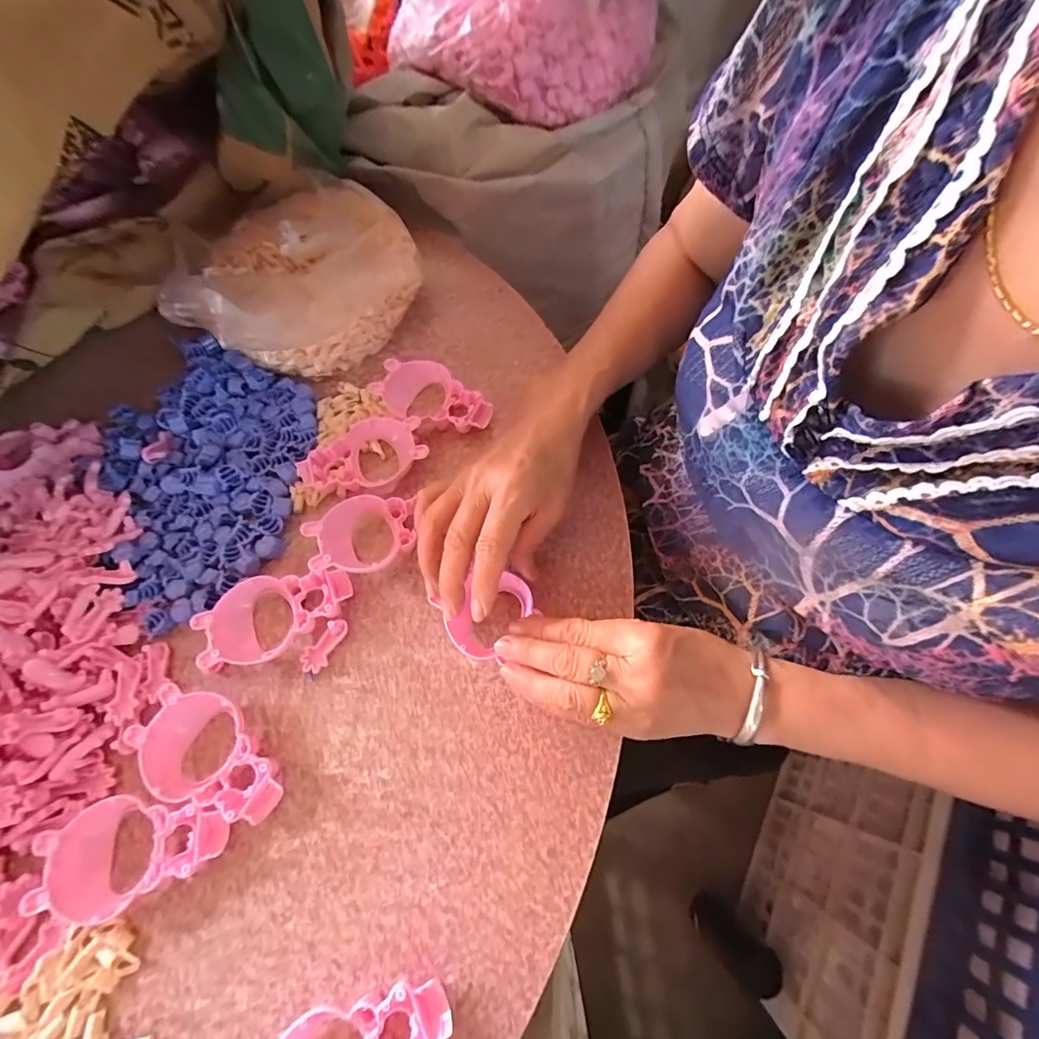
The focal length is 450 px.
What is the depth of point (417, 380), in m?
0.38
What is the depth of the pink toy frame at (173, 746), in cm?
29.1
